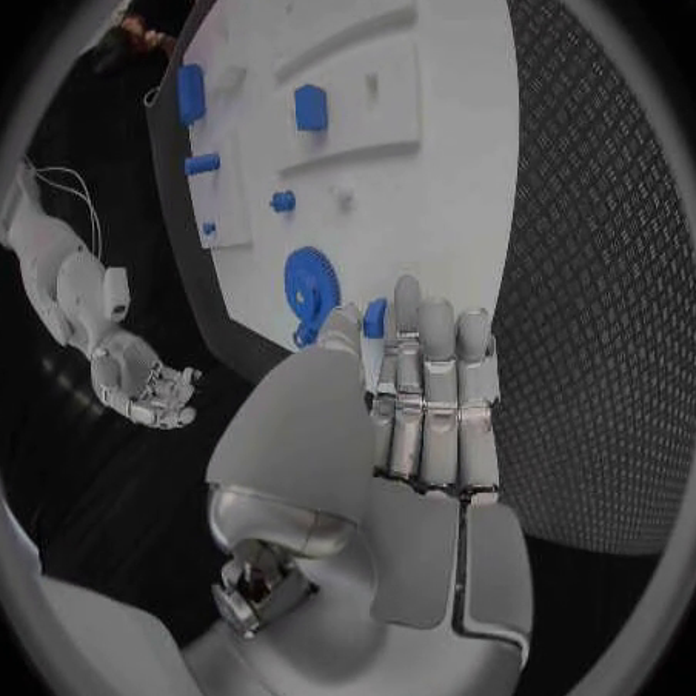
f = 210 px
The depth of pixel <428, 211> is 10.5 cm.
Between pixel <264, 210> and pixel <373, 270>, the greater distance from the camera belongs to pixel <264, 210>.
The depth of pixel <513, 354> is 11.1 cm.
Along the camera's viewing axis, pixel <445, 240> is 10.7 cm out.
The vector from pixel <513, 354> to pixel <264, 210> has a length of 23.0 cm.
